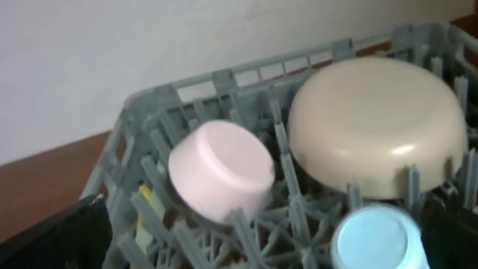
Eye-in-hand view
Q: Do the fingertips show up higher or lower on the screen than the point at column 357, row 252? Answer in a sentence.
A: The fingertips are higher in the photo.
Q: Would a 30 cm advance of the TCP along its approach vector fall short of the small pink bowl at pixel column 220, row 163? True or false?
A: false
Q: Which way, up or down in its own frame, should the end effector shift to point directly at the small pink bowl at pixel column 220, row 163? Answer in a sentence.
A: It's down in the gripper's frame.
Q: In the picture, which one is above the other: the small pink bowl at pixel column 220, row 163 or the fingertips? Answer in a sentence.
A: The small pink bowl at pixel column 220, row 163 appears above the fingertips in the picture.
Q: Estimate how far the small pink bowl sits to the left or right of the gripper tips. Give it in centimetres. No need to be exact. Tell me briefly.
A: From here, 5 cm left.
